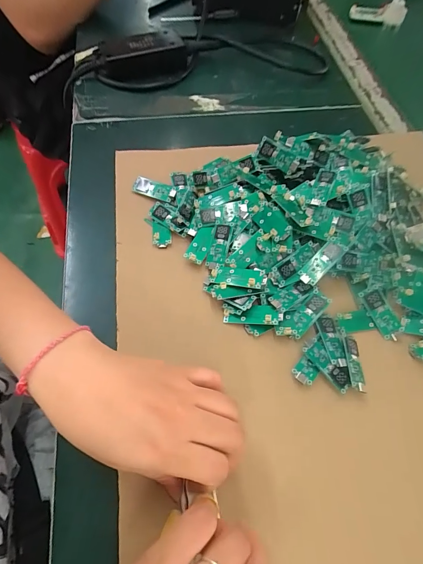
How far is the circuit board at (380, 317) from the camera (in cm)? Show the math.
Edges: (365, 290), (395, 341)
True size ≈ 5.2 cm
Size in pixels = √((395 − 365)² + (341 − 290)²) = 59 px
Focal length ≈ 320 px
Depth = focal length × true size ÷ size in pixels = 320 × 5.2 ÷ 59 = 28.2 cm
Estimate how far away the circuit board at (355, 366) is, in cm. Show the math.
Edges: (348, 334), (360, 392)
True size ≈ 5.0 cm
Size in pixels = √((360 − 348)² + (392 − 334)²) = 59 px
Depth = focal length × true size ÷ size in pixels = 320 × 5.0 ÷ 59 = 27.1 cm
